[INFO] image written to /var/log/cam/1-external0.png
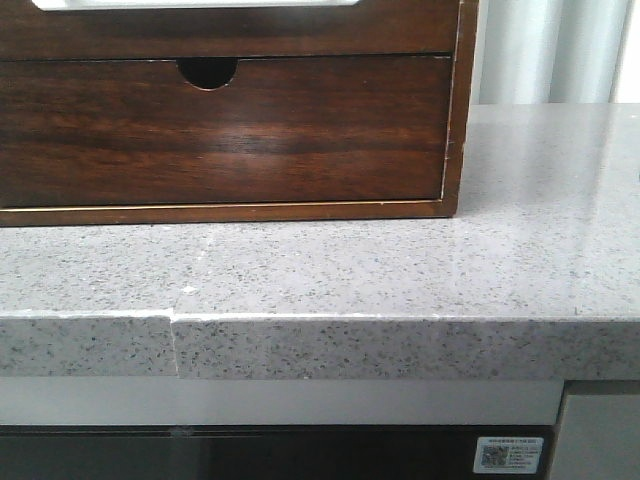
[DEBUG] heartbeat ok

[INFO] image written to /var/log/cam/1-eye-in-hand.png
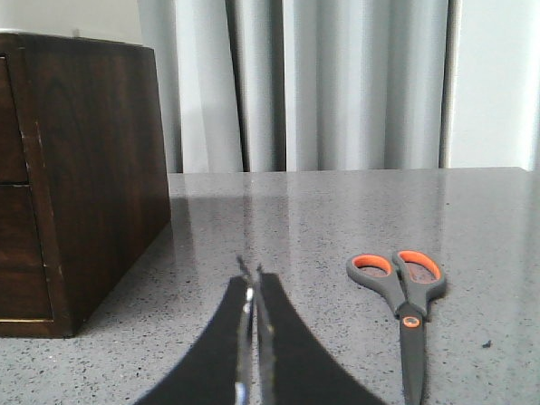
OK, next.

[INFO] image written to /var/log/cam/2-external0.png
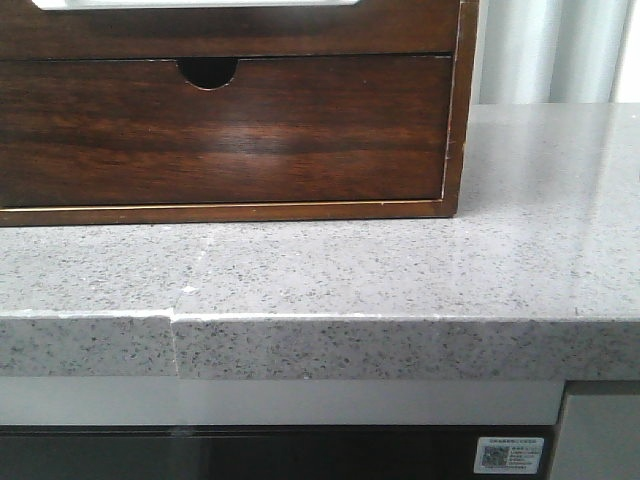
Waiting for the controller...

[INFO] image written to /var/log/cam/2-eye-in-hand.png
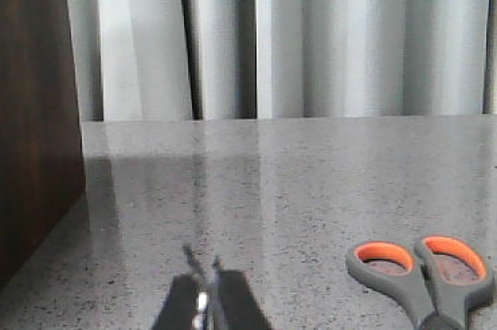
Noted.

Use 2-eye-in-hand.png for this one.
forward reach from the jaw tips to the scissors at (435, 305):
18.7 cm
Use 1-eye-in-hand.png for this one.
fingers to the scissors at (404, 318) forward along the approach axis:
15.8 cm
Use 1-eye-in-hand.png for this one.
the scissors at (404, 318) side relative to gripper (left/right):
right
